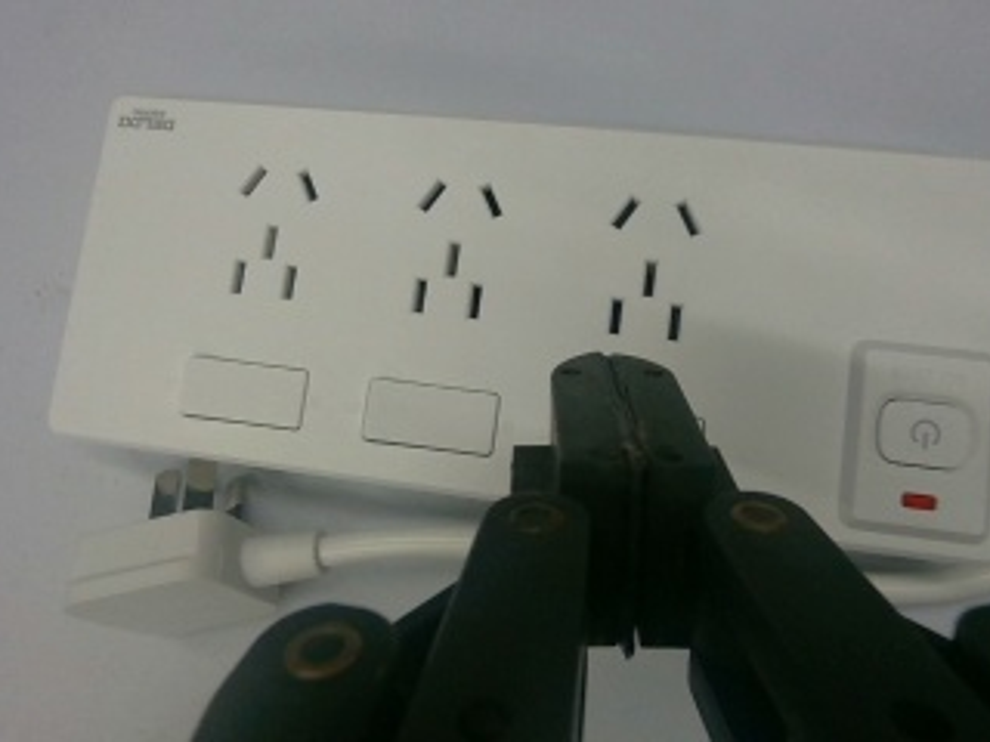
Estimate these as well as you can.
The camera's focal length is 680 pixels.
<question>If a cloth were dragged sideways across the view toward the left, which would be the final one it met, the power strip or the main power button seen at 923,437?</question>
<answer>the power strip</answer>
<question>Dragging a cursor across the photo from the left edge to the right edge, which would it pass first, the power strip or the main power button seen at 923,437?</question>
<answer>the power strip</answer>
